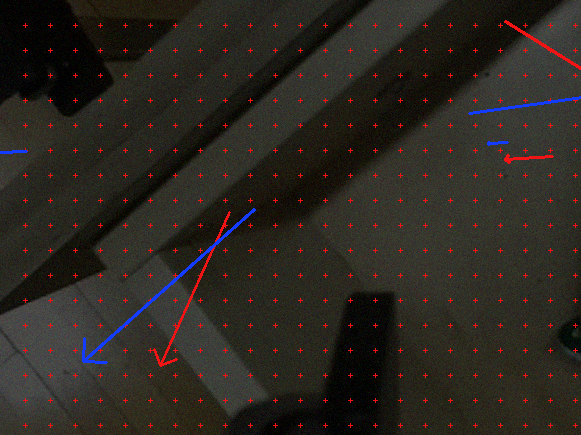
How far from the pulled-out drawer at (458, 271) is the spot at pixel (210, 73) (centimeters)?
13.2 centimetres.
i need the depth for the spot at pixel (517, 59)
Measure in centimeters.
31.7 centimetres.
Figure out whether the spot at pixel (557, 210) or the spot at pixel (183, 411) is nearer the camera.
The spot at pixel (557, 210).
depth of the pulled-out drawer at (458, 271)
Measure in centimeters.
33.7 centimetres.
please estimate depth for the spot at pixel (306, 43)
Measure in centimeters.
23.6 centimetres.
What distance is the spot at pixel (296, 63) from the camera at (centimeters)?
24.5 centimetres.
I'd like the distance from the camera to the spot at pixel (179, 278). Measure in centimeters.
27.3 centimetres.
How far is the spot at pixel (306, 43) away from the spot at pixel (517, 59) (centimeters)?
10.5 centimetres.
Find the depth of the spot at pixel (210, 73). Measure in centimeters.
23.9 centimetres.
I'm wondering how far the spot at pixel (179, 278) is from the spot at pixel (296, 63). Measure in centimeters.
6.5 centimetres.
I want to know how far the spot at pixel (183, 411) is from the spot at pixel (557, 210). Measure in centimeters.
95.5 centimetres.
